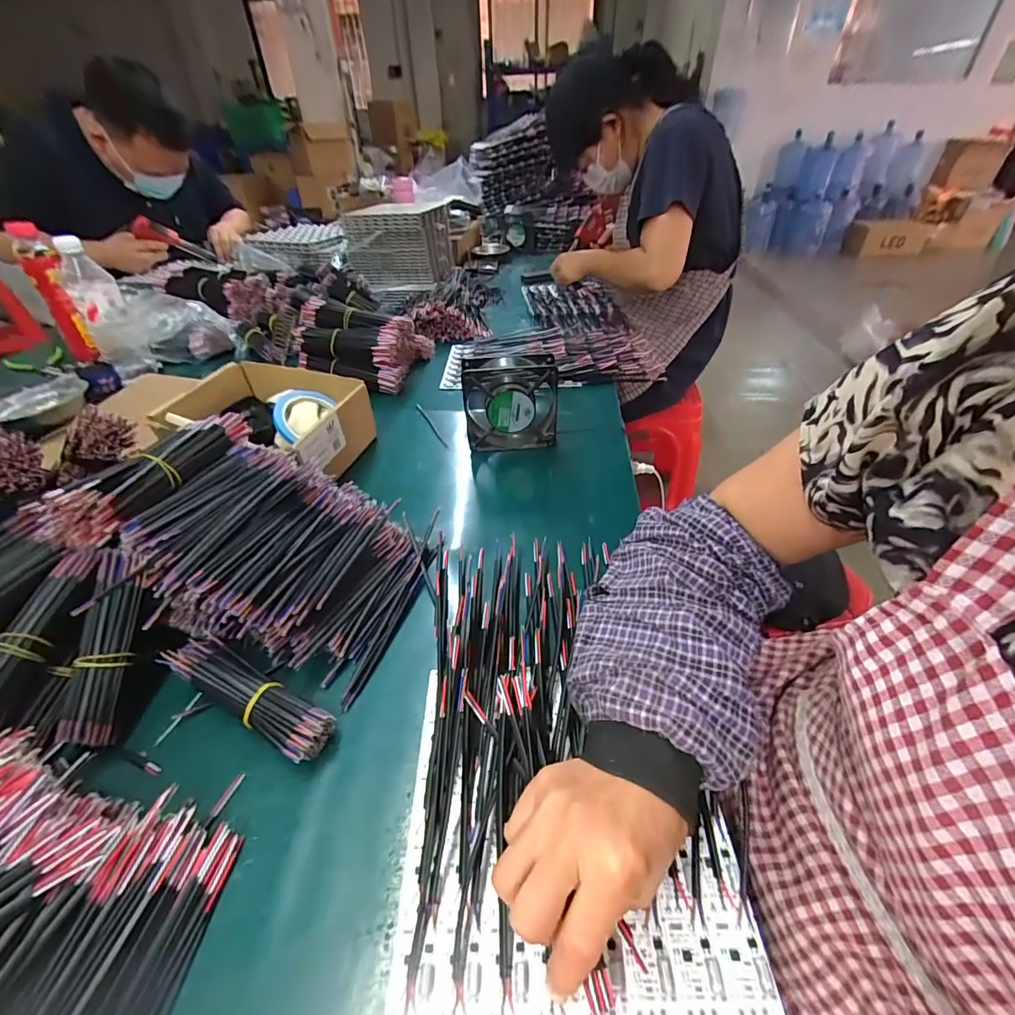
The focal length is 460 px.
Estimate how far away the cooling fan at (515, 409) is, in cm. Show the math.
Edge pixels: (508, 355), (508, 451)
Physical size ≈ 12.7 cm
Size in pixels = 451 − 355 = 96 px
Distance from the camera = focal length × physical size ÷ size in pixels = 460 × 12.7 ÷ 96 = 60.9 cm
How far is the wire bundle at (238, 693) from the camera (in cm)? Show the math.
Edge pixels: (168, 650), (321, 752)
Physical size ≈ 14.3 cm
Size in pixels = √((321 − 168)² + (752 − 650)²) = 184 px
Distance from the camera = focal length × physical size ÷ size in pixels = 460 × 14.3 ÷ 184 = 35.8 cm
